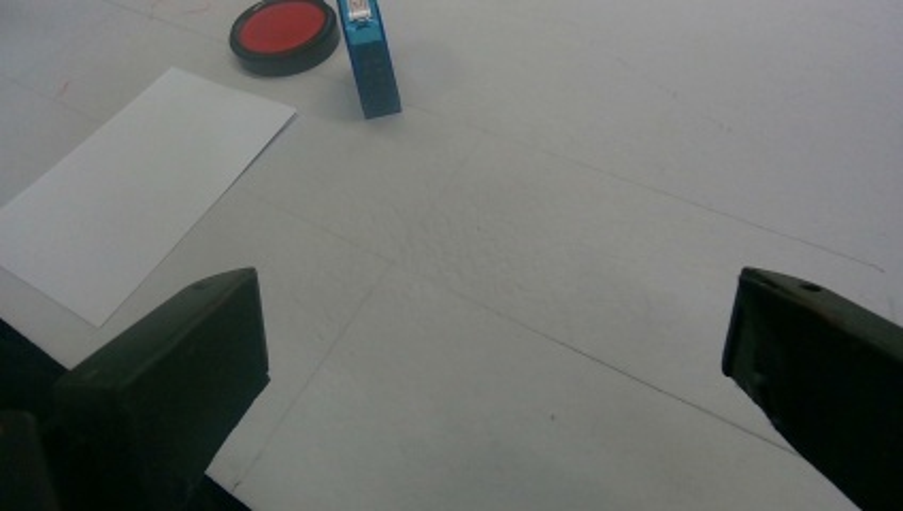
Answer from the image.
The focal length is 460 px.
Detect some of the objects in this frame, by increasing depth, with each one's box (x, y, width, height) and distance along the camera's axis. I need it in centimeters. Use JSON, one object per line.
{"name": "blue box", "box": [336, 0, 67, 119], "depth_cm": 22.1}
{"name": "white paper sheet", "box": [0, 68, 294, 258], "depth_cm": 23.4}
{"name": "red ink pad", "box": [230, 0, 109, 77], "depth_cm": 28.9}

